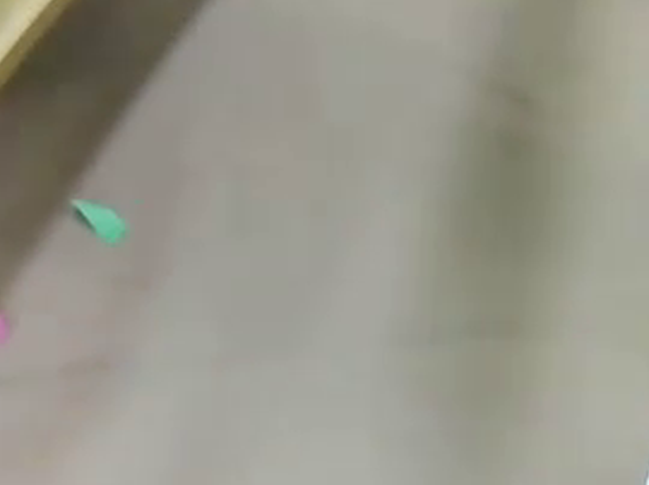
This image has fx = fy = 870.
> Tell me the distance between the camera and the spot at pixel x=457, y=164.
0.591 m
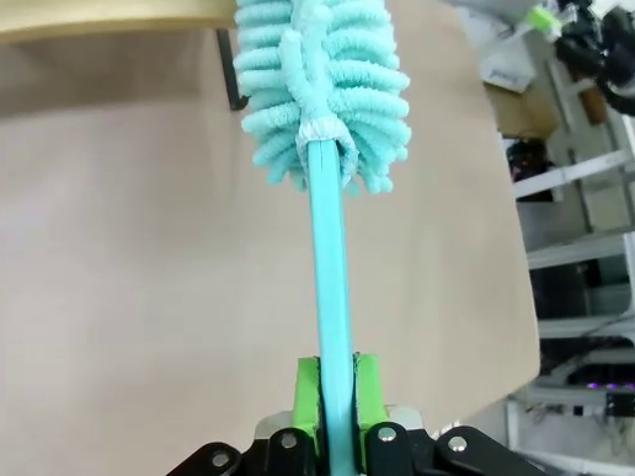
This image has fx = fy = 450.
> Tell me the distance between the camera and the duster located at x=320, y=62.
0.129 m
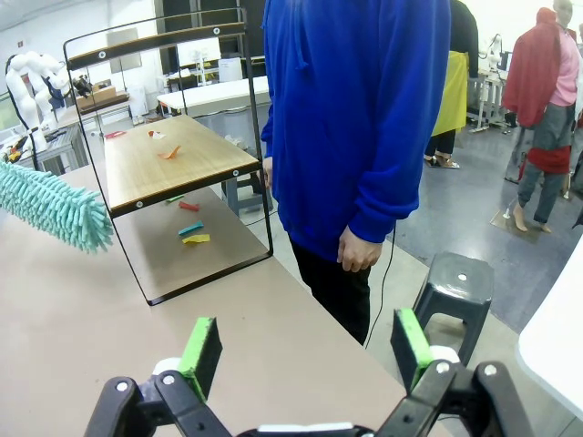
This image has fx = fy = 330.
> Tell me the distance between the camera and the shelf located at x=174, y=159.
0.464 m
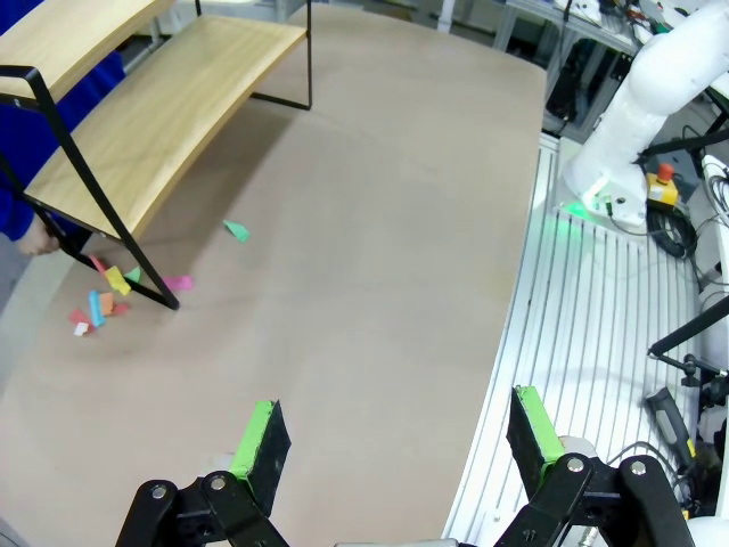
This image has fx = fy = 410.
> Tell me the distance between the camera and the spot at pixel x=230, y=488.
0.093 m
